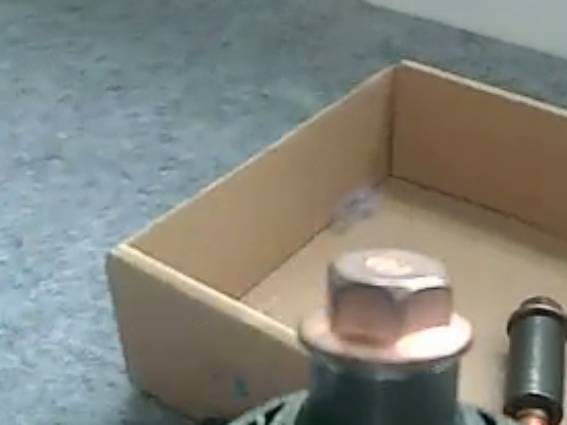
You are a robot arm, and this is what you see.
How far from the camera would you say the point at x=177, y=72 is? 18 inches or so.
Distance of the held bolt at pixel x=387, y=306 from the lens? Its depth is about 4 inches.
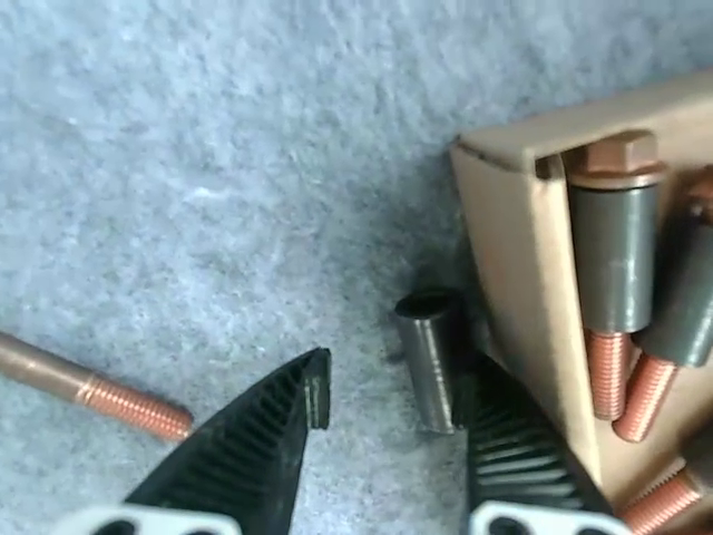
How far from the camera would you say the dark sleeve at pixel x=433, y=357 is? 4 inches or so.
Distance of the point at x=674, y=352 from the lens? Its depth is about 4 inches.
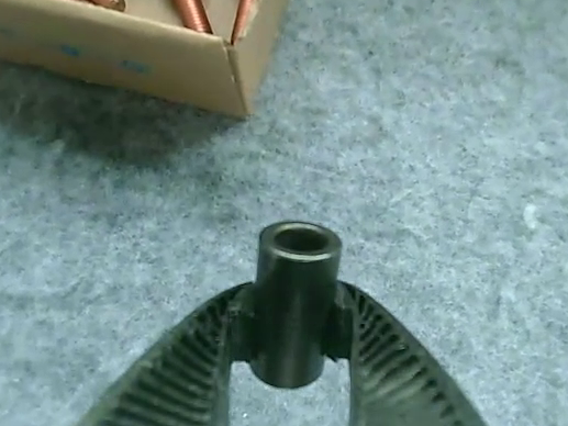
How far from the camera would you say the cardboard box at pixel x=122, y=47 is? 6 inches or so.
Distance of the black sleeve at pixel x=296, y=300 from the lens? Its depth is about 4 inches.
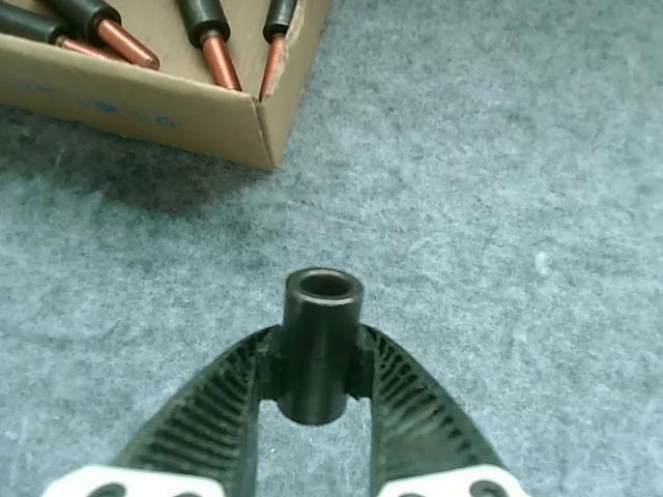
How far from the camera would you say the point at x=284, y=279 is? 7 inches or so.
Distance of the point at x=629, y=393 from the lens? Its depth is about 7 inches.
